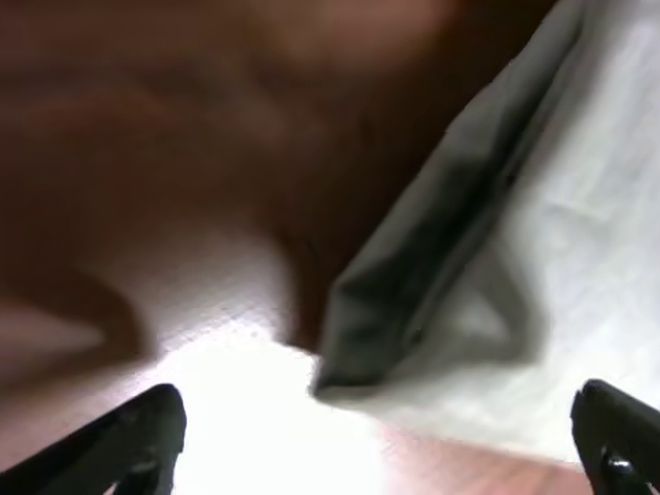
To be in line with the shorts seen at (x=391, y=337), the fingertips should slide 0.4 cm to the right.
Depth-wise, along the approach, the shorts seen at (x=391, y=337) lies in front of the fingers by 3.9 cm.
